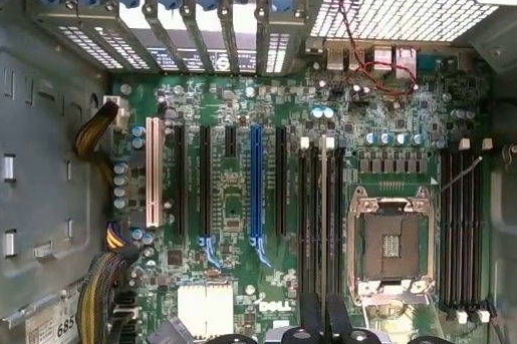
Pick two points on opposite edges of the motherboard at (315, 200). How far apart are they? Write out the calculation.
Physical size ≈ 27.8 cm
Edge pixels: (112, 202), (439, 199)
Size in pixels = √((439 − 112)² + (202 − 199)²) = 327 px
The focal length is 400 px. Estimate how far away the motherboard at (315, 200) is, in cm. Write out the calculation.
Depth = focal length × physical size ÷ size in pixels = 400 × 27.8 ÷ 327 = 34.0 cm
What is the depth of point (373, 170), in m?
0.339
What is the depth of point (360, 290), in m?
0.345
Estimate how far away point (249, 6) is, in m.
0.223
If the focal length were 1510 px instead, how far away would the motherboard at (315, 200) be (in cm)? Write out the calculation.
Depth = focal length × physical size ÷ size in pixels = 1510 × 27.8 ÷ 327 = 128.4 cm
